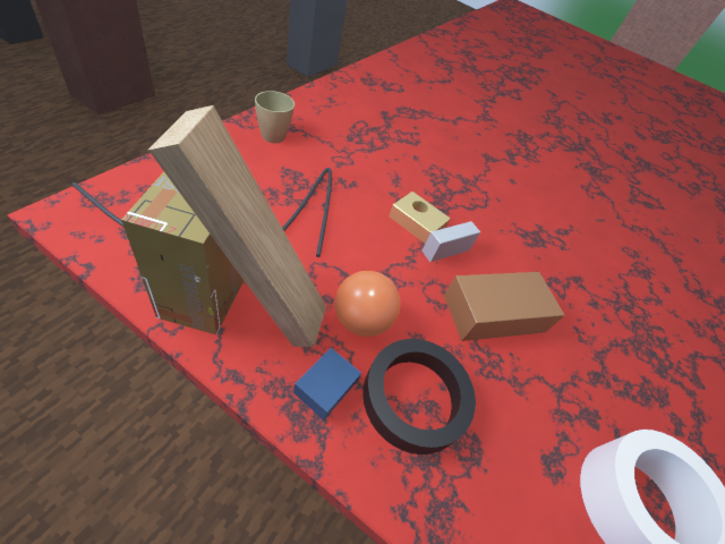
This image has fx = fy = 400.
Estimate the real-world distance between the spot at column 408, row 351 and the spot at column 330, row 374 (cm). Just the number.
8.3

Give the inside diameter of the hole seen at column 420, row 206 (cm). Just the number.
2.3

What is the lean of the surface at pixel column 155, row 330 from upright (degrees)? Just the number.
89

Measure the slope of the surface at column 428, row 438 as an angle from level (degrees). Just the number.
0

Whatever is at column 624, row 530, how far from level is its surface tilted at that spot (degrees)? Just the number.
90

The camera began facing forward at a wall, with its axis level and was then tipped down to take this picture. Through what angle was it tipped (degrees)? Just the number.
50

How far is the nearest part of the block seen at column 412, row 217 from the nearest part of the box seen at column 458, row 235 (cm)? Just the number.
0.7

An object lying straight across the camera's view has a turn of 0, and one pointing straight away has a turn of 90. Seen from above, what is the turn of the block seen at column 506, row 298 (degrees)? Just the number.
12

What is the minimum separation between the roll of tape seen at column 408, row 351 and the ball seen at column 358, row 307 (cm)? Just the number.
1.3

